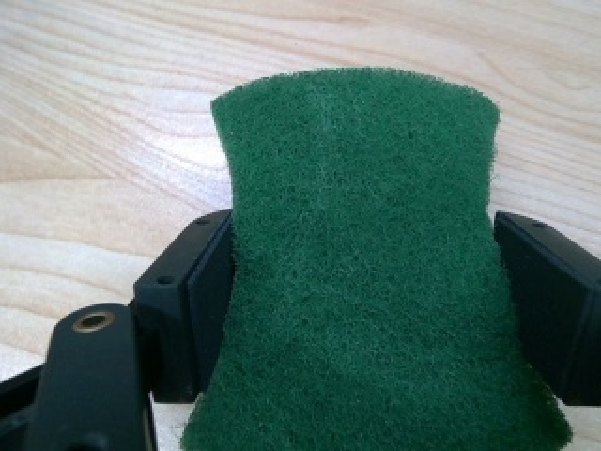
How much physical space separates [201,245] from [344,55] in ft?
0.337

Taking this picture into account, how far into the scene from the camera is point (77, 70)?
0.154m

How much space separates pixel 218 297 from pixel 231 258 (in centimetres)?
1.2

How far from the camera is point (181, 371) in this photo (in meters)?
0.071

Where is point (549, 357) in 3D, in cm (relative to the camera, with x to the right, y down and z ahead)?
(4.6, 2.4, 7.1)

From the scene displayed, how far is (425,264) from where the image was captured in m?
0.082

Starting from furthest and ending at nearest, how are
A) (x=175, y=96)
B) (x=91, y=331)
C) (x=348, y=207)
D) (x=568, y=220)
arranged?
1. (x=175, y=96)
2. (x=568, y=220)
3. (x=348, y=207)
4. (x=91, y=331)

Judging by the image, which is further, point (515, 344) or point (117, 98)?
point (117, 98)

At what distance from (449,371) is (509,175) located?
0.260 ft

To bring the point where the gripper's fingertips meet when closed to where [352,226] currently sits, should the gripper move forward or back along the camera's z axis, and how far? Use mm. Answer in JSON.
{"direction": "back", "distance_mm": 27}

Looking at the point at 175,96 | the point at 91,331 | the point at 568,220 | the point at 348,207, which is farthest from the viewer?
the point at 175,96

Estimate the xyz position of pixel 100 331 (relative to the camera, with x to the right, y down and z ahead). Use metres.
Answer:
(-0.030, 0.016, 0.063)

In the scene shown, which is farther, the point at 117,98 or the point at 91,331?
the point at 117,98

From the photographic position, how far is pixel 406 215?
3.35 inches

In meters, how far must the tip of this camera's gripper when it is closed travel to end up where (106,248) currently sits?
0.077

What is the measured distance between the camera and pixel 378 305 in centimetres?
8.0

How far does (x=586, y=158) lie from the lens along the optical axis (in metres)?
0.129

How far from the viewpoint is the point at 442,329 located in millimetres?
78

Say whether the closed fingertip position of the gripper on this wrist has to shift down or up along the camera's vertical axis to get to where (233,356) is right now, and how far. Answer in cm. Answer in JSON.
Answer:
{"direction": "down", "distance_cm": 2.0}

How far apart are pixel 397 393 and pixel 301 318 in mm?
23

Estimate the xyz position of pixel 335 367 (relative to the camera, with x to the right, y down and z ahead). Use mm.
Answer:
(7, 27, 76)

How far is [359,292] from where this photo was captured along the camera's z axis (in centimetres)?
8.1

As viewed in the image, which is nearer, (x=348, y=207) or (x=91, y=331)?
(x=91, y=331)

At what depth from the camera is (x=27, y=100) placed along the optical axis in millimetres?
150

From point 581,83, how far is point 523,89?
0.87 inches

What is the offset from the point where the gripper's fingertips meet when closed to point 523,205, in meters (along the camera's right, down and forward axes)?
(0.053, -0.013, 0.012)
